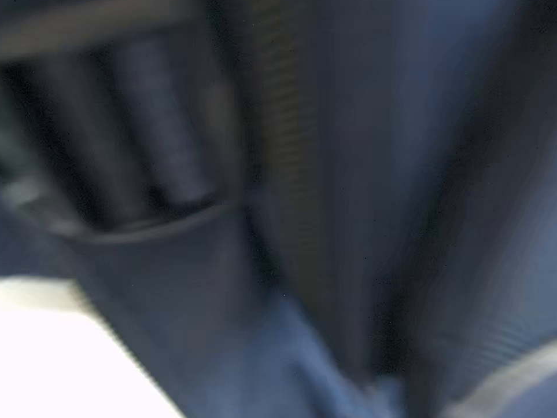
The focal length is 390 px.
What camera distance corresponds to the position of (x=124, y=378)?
0.398 feet

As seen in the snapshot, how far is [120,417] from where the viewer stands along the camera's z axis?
0.127 meters

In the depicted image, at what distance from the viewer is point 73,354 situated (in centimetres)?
11.1

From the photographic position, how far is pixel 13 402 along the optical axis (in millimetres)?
110
